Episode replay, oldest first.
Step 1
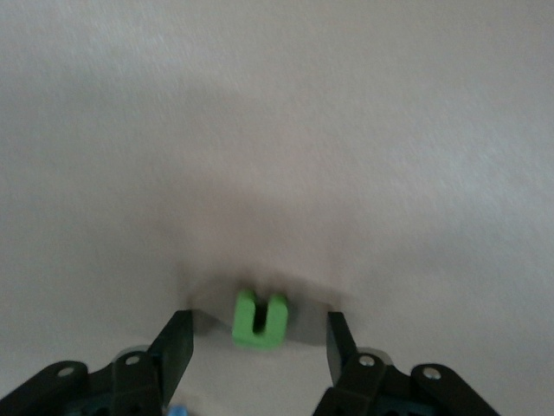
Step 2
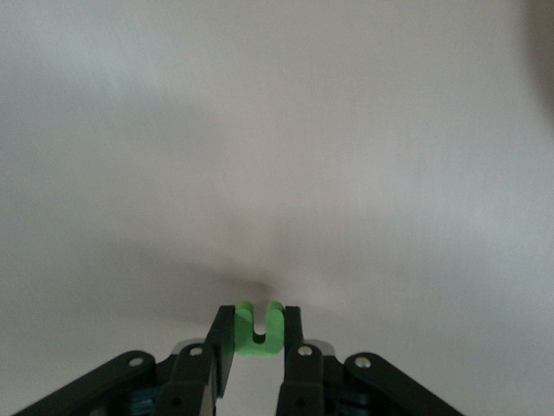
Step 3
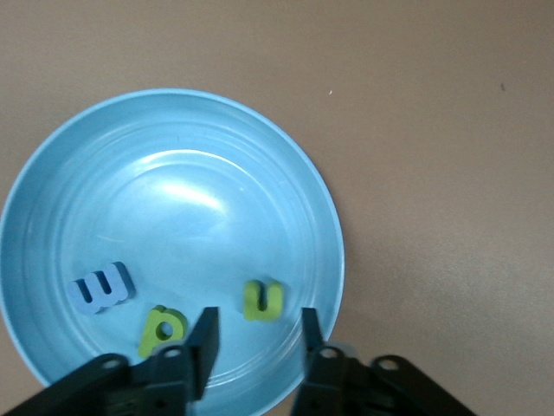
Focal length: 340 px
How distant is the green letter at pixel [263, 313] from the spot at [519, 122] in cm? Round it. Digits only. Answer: 20
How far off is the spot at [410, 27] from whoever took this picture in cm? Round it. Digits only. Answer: 21
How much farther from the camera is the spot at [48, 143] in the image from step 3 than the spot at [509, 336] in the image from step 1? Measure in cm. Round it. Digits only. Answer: 3
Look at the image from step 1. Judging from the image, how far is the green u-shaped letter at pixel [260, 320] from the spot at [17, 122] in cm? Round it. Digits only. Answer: 13
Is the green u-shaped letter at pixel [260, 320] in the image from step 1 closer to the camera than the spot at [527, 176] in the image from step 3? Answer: Yes
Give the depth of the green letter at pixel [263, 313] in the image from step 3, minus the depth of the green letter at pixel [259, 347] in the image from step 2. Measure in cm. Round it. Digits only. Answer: 5
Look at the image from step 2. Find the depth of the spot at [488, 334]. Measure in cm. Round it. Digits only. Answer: 19
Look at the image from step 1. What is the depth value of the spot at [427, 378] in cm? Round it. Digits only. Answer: 10
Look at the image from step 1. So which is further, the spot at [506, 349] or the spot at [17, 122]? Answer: spot at [506, 349]
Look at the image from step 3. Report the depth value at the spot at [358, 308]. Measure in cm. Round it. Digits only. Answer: 21
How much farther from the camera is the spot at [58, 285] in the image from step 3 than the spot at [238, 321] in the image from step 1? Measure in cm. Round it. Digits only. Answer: 6
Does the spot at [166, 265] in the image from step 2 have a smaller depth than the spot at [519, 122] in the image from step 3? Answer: Yes
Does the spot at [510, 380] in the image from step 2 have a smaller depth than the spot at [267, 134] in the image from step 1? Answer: No
